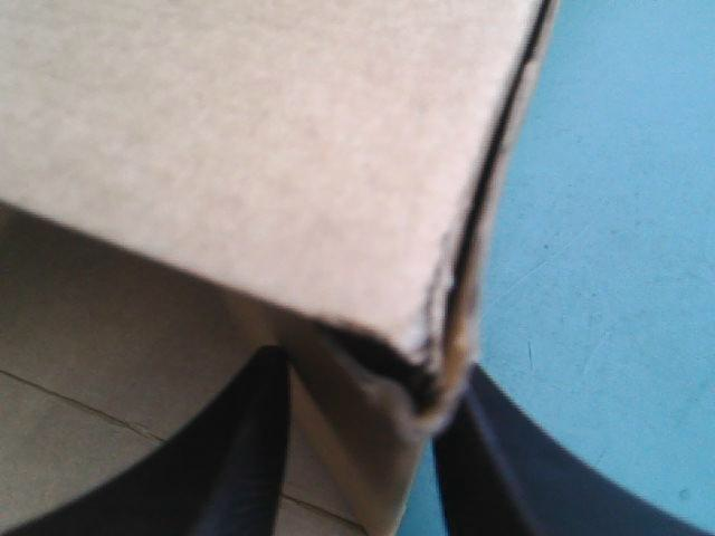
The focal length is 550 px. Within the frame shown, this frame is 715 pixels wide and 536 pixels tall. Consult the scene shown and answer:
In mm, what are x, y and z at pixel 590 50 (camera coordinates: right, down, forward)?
(139, -114, 331)

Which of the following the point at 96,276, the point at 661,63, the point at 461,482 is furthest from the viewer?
the point at 661,63

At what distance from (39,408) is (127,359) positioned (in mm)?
40

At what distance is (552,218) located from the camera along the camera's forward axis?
27.8 cm

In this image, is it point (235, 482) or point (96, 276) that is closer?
point (235, 482)

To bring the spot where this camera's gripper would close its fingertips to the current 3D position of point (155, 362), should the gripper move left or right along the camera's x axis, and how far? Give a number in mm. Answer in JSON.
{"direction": "left", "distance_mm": 91}

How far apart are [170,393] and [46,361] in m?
0.061

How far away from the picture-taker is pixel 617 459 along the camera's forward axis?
0.737 ft

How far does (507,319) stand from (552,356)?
24mm

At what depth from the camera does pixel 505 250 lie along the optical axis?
0.271m

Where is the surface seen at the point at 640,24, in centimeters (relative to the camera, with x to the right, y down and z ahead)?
(17.3, -13.3, 33.9)

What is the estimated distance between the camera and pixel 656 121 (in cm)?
30.4

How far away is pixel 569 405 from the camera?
23.5 centimetres

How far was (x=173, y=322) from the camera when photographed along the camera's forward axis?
0.259 meters

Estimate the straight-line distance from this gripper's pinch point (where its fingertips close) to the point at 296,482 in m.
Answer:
0.123

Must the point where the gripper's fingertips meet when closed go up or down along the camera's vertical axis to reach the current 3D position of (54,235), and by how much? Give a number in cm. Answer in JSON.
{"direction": "up", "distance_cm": 3.6}

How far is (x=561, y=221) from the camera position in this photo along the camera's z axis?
0.277 m

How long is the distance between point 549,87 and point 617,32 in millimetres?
63

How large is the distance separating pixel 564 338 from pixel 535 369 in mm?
20

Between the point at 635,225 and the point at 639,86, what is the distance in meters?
0.093

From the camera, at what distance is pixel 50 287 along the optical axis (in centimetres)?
27.0

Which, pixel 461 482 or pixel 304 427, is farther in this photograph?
pixel 304 427

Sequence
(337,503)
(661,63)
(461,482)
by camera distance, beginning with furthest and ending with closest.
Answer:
(661,63) → (337,503) → (461,482)

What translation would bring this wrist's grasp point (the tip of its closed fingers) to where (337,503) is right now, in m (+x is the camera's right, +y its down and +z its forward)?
(-0.008, 0.071, 0.098)

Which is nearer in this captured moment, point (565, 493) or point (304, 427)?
point (565, 493)

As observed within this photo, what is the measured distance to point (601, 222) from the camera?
27.6cm

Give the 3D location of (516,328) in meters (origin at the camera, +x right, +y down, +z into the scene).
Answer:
(0.073, 0.040, 0.252)
